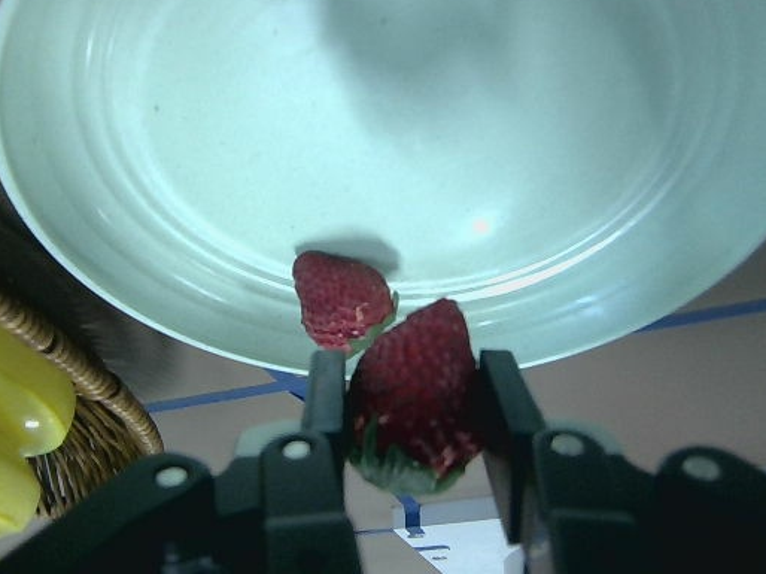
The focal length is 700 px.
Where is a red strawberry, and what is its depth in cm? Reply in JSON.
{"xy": [410, 394], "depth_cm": 13.6}
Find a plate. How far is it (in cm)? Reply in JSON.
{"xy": [523, 85], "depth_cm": 17.3}
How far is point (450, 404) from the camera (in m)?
0.136
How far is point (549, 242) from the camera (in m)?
0.218
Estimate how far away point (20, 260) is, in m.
0.240
